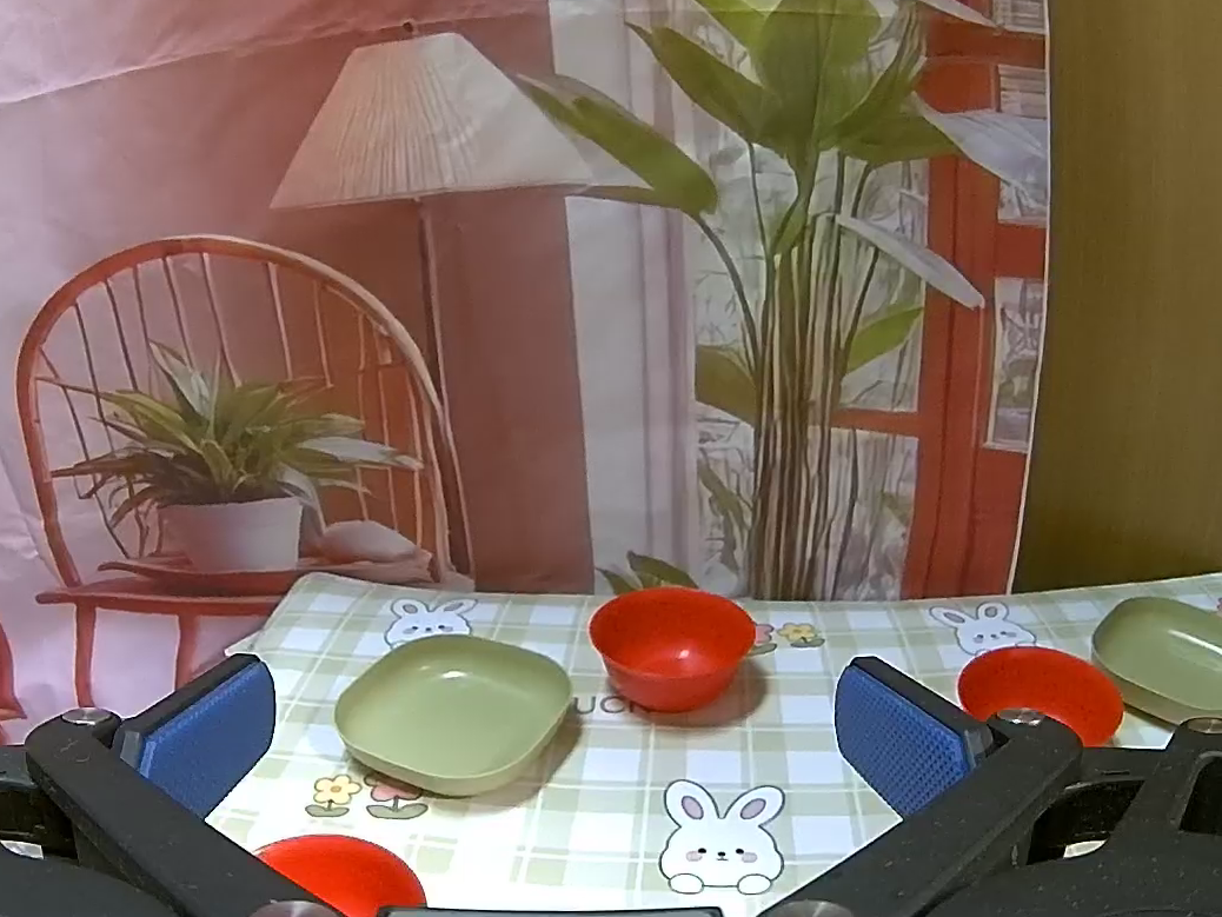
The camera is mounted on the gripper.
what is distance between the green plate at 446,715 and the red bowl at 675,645 ~18.5 cm
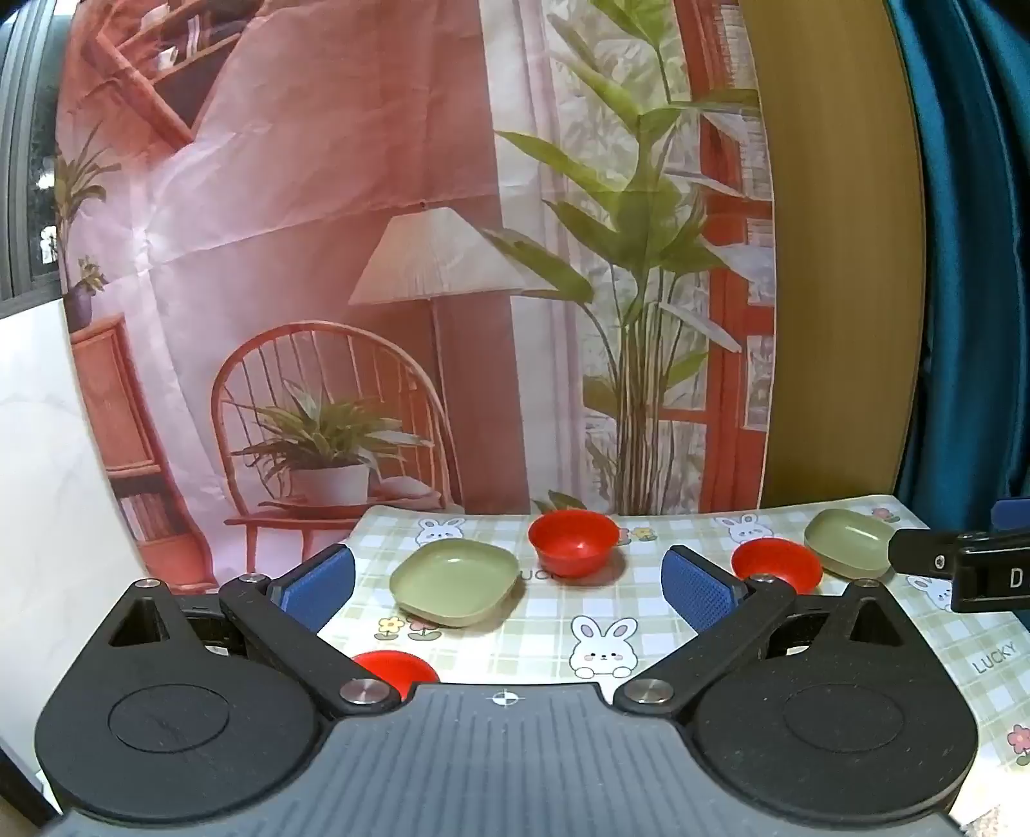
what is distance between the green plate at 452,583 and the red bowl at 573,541 ~18.1 cm
